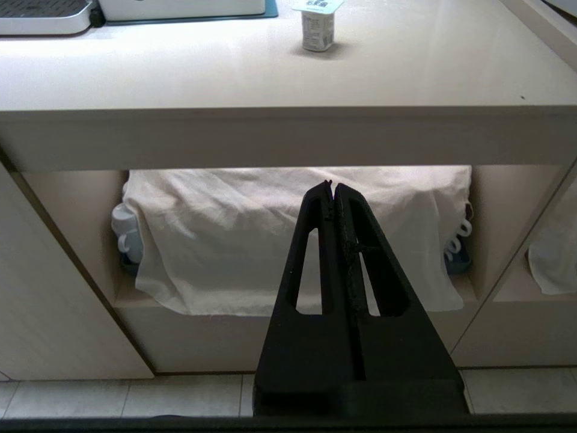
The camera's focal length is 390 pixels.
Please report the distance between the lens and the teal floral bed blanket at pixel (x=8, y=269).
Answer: This photo doesn't show any teal floral bed blanket.
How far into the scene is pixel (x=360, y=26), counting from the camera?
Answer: About 65.7cm from the camera.
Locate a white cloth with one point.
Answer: (x=251, y=240)
